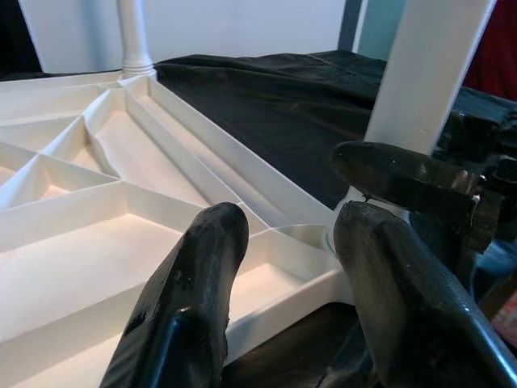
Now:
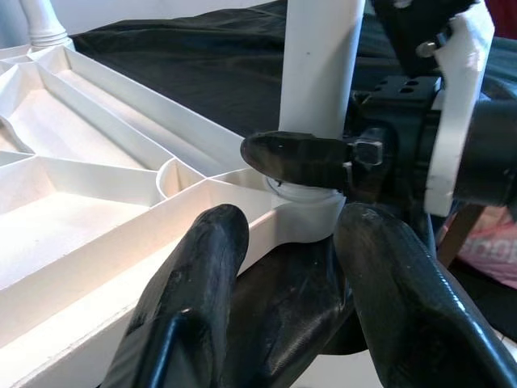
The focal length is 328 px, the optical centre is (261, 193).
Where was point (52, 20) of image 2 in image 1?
[144, 54]
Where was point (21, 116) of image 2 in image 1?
[104, 136]
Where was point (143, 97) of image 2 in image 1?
[213, 133]
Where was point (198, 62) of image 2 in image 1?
[261, 102]
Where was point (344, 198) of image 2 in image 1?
hidden
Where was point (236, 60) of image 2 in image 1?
[297, 105]
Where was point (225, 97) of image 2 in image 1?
[285, 140]
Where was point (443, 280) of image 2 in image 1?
on the gripper
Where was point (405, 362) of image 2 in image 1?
on the gripper
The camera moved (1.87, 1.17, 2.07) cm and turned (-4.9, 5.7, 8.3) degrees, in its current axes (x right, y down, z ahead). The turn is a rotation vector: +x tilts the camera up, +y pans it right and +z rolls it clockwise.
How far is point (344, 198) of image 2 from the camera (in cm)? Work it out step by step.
In image 1: hidden, so can't triangulate
Estimated depth ≈ 19.7 cm
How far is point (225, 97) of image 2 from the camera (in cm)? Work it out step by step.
In image 1: (285, 140)
Lens distortion: small
Without the rotation = (285, 140) rotated by (4.9, -5.7, -8.3) degrees = (242, 110)
Parallax in x = 242 − 225 = 17 px
Pixels from centre = 242 − 261 = -19 px
Depth = (focal length × move right − pixels from centre × move ahead) / parallax = (328 × 1.87 − (-19) × 2.07) / 17 = (613.36 − (-39.33)) / 17 = 652.69 / 17 = 38.4 cm
